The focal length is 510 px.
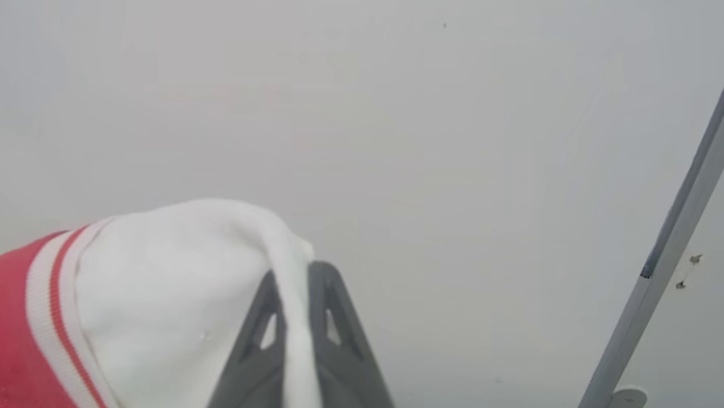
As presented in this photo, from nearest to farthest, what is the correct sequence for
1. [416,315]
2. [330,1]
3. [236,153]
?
[330,1] → [236,153] → [416,315]

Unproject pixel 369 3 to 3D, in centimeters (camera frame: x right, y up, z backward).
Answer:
(0.6, 16.7, -42.9)

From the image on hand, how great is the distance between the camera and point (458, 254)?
0.561m

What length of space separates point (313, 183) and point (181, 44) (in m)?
0.185

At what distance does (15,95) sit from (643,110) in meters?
0.592

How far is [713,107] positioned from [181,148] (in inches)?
18.90

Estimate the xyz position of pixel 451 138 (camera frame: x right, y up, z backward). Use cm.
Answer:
(8.2, 6.1, -49.1)

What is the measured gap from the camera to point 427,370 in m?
0.652

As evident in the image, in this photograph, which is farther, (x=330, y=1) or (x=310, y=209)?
(x=310, y=209)

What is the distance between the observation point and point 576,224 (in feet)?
1.754

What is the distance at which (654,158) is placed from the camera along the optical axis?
1.624 feet

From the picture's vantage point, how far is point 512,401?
2.204 feet

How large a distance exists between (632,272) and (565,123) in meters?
0.188

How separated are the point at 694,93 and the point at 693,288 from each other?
0.277m

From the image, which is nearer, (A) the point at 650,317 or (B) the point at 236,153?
(B) the point at 236,153

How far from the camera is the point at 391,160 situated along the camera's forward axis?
0.505m

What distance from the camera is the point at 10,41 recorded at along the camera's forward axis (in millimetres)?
448

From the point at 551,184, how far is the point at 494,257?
97 millimetres

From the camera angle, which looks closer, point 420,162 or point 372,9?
point 372,9

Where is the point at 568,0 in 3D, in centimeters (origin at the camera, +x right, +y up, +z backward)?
(16.2, 16.1, -42.5)

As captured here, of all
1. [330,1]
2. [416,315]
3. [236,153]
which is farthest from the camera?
[416,315]

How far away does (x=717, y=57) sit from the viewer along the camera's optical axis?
1.459 ft

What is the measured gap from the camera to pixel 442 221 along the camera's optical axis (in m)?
0.539
